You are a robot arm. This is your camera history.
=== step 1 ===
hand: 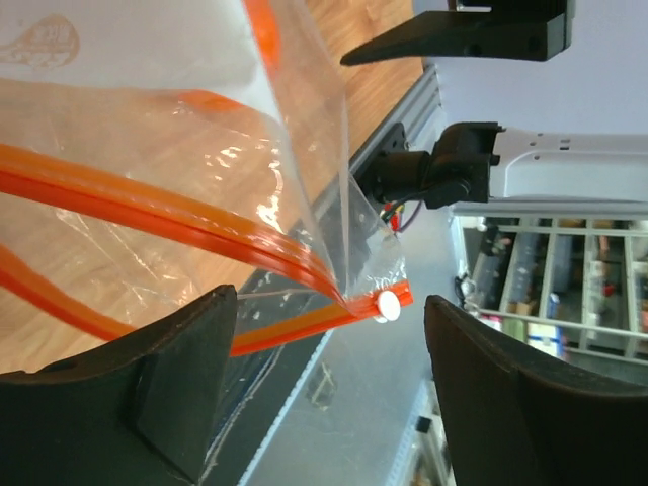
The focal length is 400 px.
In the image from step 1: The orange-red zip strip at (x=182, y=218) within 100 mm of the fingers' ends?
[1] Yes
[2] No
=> 1
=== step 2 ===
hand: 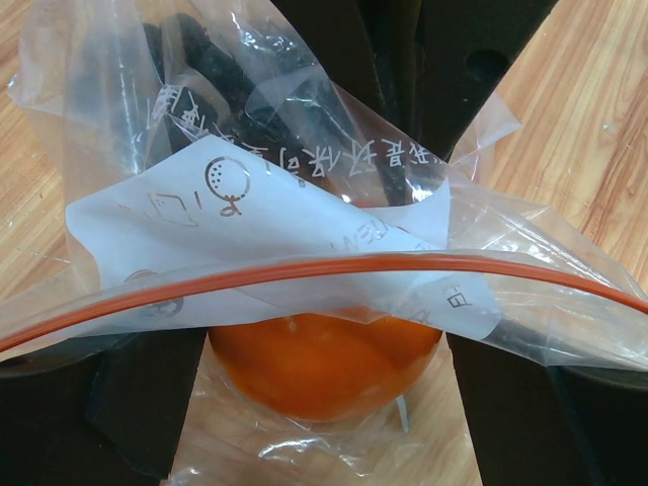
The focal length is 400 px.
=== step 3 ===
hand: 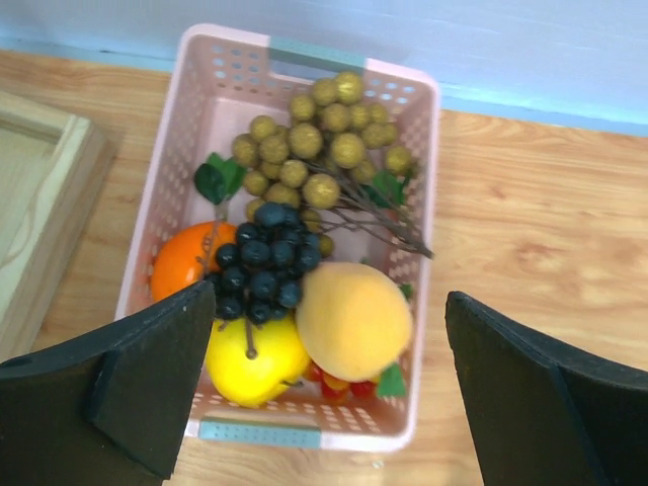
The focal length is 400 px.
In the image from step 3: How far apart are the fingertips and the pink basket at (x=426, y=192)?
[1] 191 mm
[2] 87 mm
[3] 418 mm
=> 1
